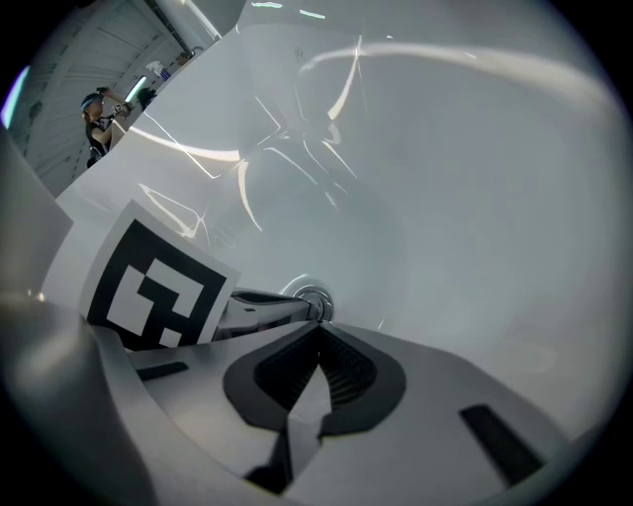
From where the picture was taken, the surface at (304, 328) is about 0.091 m away.
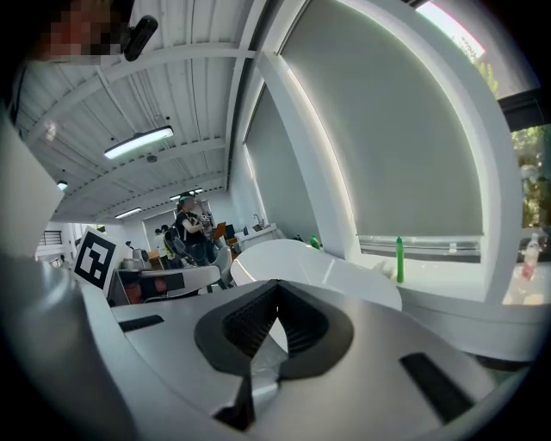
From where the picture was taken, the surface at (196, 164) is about 2.953 m away.
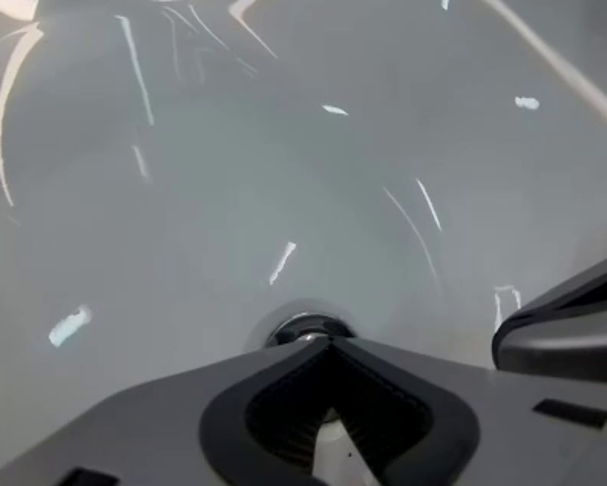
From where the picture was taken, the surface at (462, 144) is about 0.157 m away.
